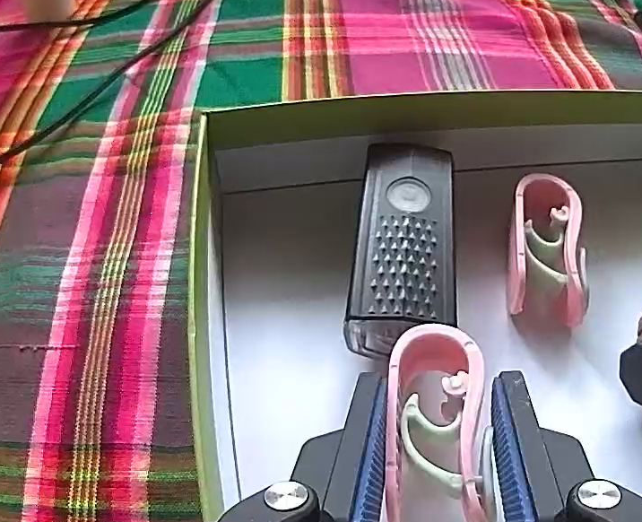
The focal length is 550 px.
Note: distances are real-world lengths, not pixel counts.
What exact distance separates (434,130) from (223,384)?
0.102 meters

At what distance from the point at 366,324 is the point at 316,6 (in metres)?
0.204

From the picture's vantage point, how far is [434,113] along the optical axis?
16.8 centimetres

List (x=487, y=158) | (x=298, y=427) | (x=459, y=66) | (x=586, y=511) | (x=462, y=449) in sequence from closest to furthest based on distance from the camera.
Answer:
(x=586, y=511) < (x=462, y=449) < (x=298, y=427) < (x=487, y=158) < (x=459, y=66)

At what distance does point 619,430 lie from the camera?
128mm

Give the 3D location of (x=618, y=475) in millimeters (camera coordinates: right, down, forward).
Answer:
(75, 57, 121)

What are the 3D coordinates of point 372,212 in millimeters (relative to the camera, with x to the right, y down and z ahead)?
(14, -13, 149)

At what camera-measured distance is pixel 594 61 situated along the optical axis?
0.245 m

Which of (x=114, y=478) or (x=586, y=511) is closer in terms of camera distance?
(x=586, y=511)

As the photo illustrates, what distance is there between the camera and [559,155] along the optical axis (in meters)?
0.185

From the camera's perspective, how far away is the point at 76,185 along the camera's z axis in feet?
0.635

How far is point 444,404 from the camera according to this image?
0.399 ft

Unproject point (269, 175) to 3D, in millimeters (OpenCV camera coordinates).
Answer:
(-17, -27, 178)

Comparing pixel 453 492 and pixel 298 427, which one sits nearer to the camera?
pixel 453 492

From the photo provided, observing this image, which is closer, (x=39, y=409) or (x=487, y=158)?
(x=39, y=409)

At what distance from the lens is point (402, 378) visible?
122 millimetres

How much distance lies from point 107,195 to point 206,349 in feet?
0.312

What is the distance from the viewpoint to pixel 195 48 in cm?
24.7

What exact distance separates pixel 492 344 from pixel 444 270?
0.094ft

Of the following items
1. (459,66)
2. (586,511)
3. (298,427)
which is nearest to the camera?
(586,511)

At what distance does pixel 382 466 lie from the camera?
0.338 feet

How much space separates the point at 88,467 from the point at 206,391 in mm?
49

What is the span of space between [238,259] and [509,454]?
0.341 ft
